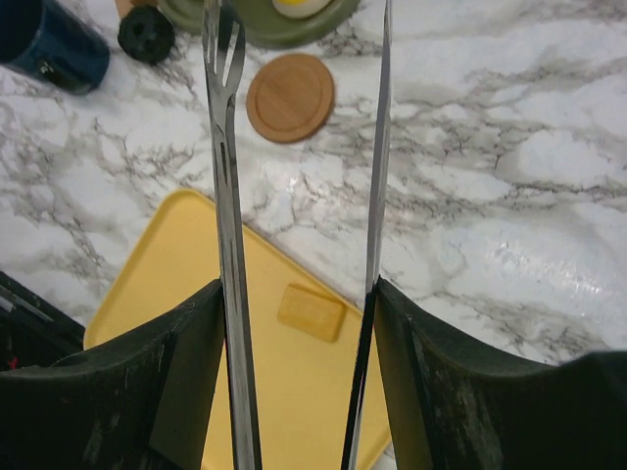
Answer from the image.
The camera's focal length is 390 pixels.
Q1. What's the camera depth reading for the point at <564, 74> in inches? Number only.
A1. 12.1

Q2. Depth estimate for the point at <449, 287>, please. Answer in inches. Number only.
A2. 12.5

Q3. How distant is the point at <449, 287> from the point at <564, 74> in inches? Number only.
A3. 7.7

